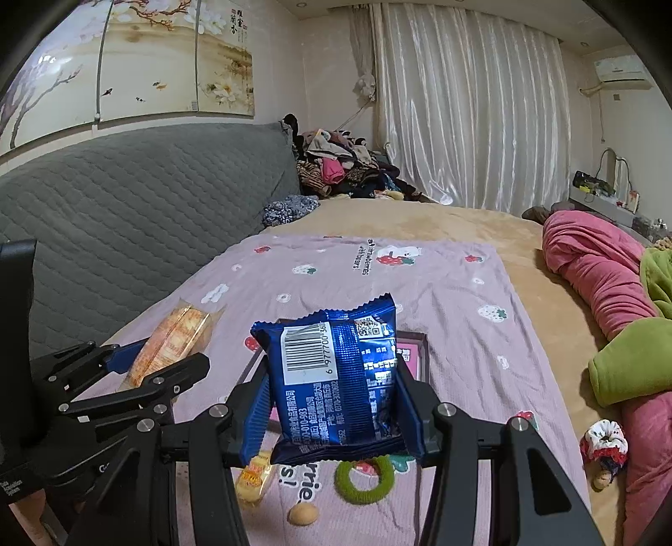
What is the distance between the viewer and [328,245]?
2.960ft

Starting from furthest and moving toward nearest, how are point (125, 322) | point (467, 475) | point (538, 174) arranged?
point (538, 174) → point (125, 322) → point (467, 475)

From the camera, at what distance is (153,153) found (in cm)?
64.6

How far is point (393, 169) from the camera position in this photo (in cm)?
200.4

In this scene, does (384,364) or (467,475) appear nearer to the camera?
(467,475)

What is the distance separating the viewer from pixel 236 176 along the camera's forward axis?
108.6 centimetres

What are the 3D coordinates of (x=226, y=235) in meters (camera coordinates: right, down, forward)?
(-0.467, -0.253, 1.033)

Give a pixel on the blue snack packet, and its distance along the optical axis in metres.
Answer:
(336,378), 0.097 metres

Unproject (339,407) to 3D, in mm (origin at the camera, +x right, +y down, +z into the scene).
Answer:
(2, 43, 92)

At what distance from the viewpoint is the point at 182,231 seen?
806 mm

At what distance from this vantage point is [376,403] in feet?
0.304

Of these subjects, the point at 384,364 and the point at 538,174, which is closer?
the point at 384,364

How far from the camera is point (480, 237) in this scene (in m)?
0.950

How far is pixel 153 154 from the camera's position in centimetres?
64.6

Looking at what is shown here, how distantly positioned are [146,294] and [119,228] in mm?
230

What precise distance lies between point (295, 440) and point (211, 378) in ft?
1.371

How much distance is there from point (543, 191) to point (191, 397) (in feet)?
10.551

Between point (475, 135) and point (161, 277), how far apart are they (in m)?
2.686
